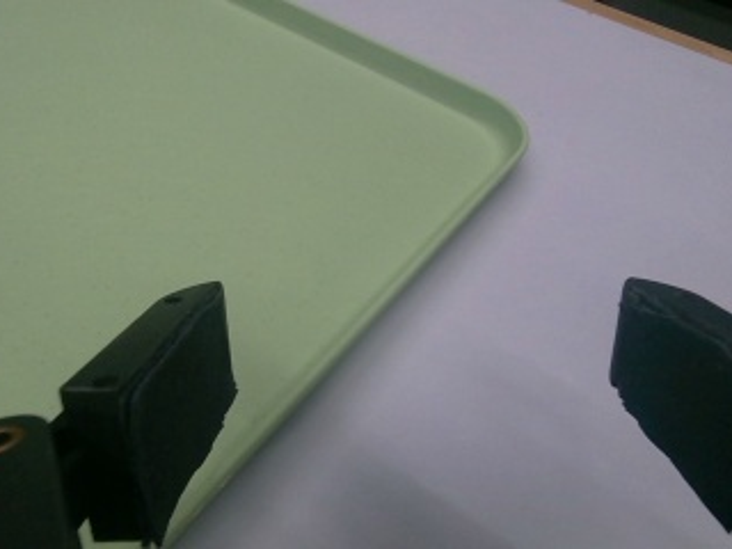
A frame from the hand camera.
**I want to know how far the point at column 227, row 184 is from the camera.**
~19.0 cm

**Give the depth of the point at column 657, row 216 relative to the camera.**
~21.8 cm

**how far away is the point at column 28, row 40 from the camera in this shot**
~23.5 cm

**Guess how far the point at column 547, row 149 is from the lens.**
~24.0 cm

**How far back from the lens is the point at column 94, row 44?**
~24.0 cm

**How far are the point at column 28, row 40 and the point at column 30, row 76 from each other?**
~3.3 cm

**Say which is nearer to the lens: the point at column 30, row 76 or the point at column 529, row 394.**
the point at column 529, row 394

